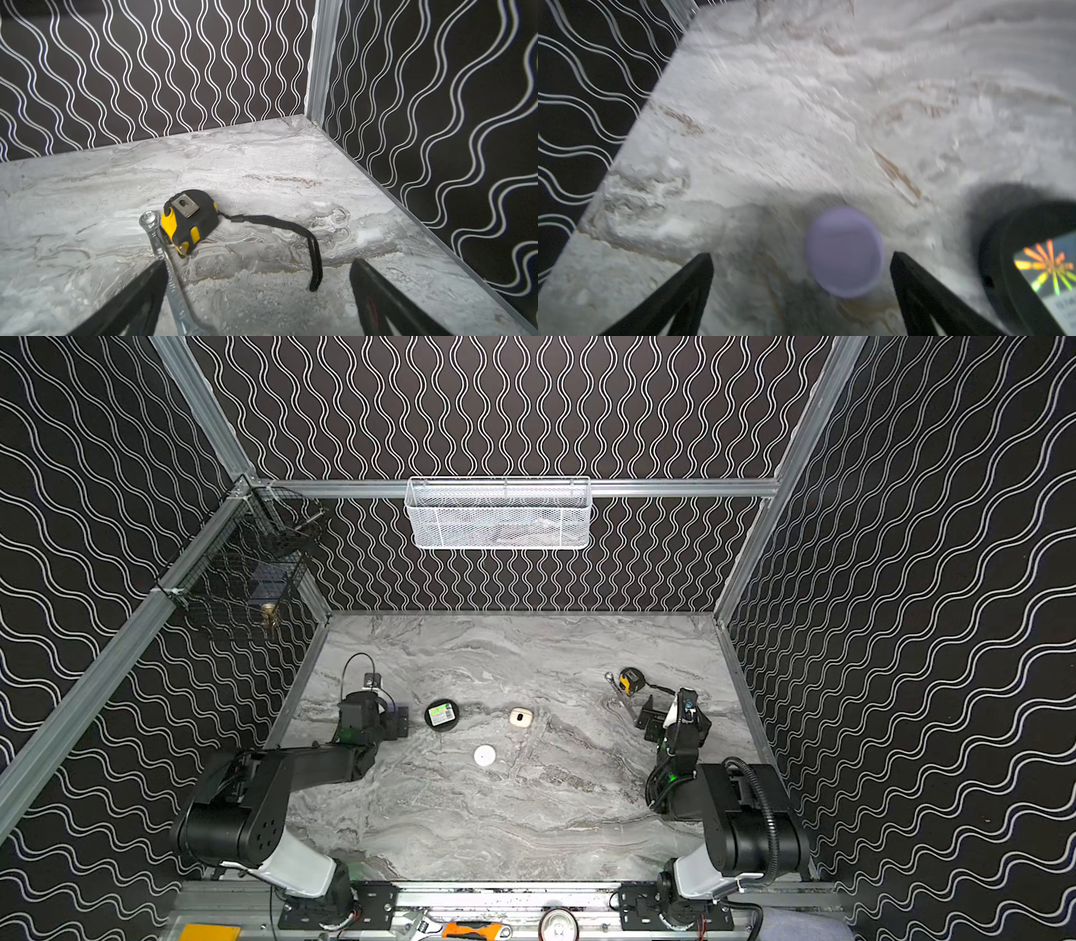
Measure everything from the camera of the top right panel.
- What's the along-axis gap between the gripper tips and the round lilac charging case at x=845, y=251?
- 1.9 cm
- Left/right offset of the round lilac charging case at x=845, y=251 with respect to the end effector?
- 2.7 cm to the right
